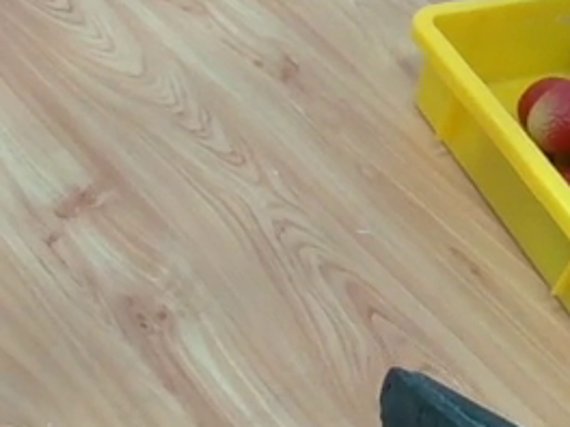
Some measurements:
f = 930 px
* **pixel (171, 48)-pixel (512, 285) closer to camera:** Pixel (512, 285).
* **closest to lens, pixel (288, 374) or pixel (44, 9):** Pixel (288, 374).
* **camera-to-pixel (255, 78) distance:** 61.6 cm.
